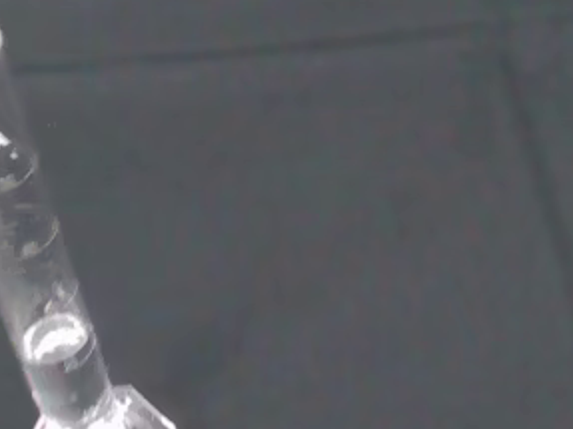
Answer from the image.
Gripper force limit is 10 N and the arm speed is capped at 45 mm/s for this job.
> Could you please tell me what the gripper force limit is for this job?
10 N
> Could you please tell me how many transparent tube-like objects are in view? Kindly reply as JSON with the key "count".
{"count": 1}
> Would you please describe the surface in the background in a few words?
A plain dark grey surface
> If I'm looking through this camera, how far away is the cylinder near (30, 282) (inches)? Answer in JSON.
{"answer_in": 14.9}
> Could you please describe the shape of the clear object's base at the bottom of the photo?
The base is flat with straight, angular edges.
